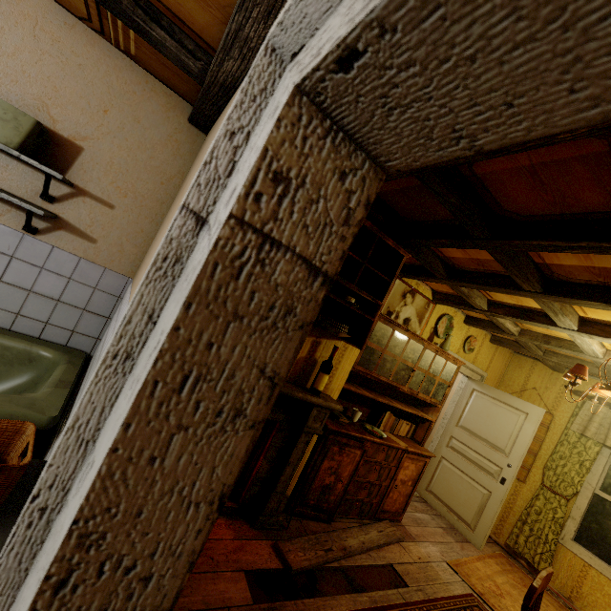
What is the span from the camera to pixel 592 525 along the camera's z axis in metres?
4.05

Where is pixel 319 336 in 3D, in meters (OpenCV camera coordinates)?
(0.13, 0.28, 2.78)

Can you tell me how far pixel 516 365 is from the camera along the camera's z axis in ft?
17.8

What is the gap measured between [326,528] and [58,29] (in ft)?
15.1

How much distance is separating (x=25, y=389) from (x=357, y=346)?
2479 mm

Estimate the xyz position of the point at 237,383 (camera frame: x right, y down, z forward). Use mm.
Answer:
(-116, 133, 521)

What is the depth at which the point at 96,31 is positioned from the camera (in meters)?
2.07

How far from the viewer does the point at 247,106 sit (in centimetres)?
58

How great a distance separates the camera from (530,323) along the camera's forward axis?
322cm

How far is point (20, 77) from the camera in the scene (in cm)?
198

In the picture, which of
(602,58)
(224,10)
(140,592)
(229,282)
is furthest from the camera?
(224,10)

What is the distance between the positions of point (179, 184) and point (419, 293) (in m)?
3.10

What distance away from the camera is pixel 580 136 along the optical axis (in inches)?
41.9

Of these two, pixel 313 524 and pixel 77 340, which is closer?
pixel 77 340

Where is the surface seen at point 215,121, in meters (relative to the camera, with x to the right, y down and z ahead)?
(-0.69, -1.41, 2.35)

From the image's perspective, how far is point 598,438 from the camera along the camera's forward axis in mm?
4160

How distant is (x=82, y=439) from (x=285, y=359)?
15.7 inches

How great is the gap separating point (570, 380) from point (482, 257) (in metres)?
1.74

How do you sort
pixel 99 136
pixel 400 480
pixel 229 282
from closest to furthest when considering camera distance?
pixel 229 282 < pixel 99 136 < pixel 400 480

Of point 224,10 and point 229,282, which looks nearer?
point 229,282

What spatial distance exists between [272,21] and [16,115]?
1.67 meters

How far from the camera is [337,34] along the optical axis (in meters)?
0.38

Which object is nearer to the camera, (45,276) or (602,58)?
(602,58)
